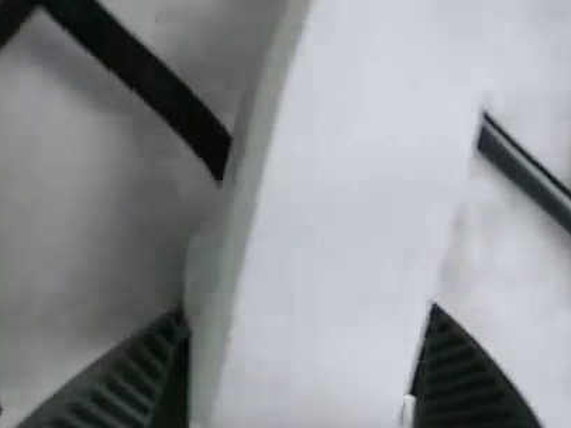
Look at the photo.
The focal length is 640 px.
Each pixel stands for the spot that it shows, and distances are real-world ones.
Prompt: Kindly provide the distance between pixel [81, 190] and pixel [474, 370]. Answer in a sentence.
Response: That's roughly 2.7 inches.

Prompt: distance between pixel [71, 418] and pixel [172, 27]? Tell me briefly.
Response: roughly 2.3 inches

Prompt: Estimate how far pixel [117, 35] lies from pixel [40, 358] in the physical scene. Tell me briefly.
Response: Close to 2.6 inches.

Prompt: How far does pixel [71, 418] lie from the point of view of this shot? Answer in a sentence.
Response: The depth is 3.6 inches.

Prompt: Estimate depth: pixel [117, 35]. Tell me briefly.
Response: 3.1 inches.

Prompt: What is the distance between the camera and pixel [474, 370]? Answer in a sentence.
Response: It's about 4.1 inches away.

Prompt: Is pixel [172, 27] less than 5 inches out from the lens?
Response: Yes

